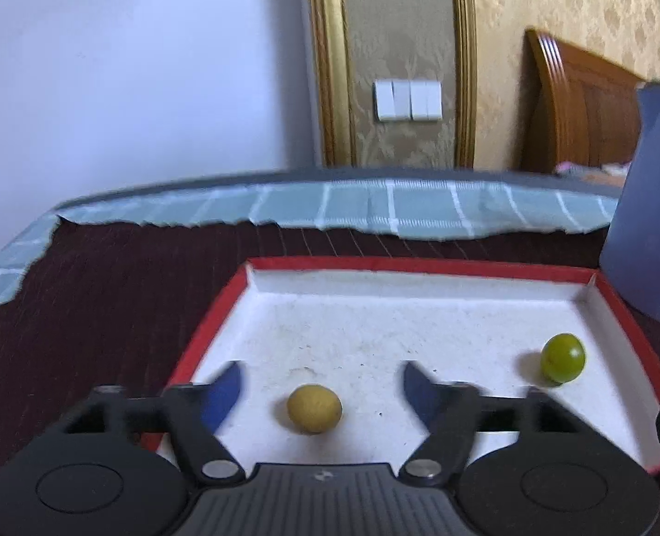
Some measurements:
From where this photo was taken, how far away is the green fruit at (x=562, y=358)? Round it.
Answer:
Approx. 0.18 m
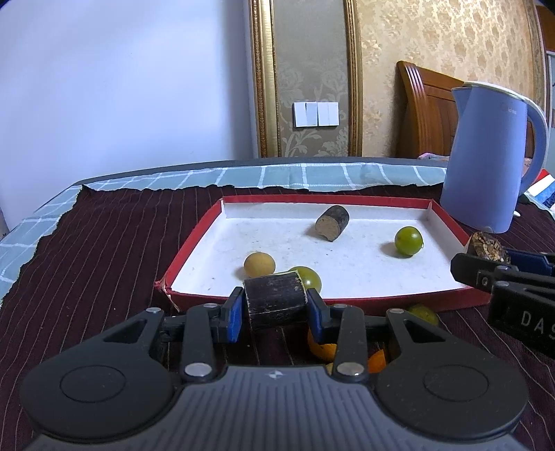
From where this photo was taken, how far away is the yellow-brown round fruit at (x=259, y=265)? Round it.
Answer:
Approx. 0.25 m
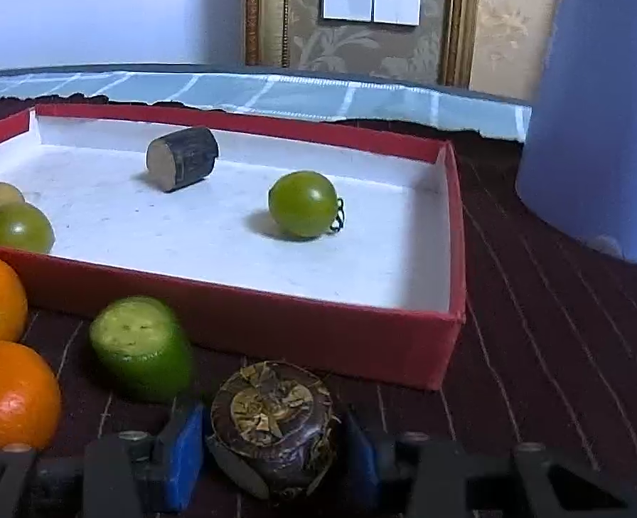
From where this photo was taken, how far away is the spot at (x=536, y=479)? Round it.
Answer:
Approx. 0.07 m
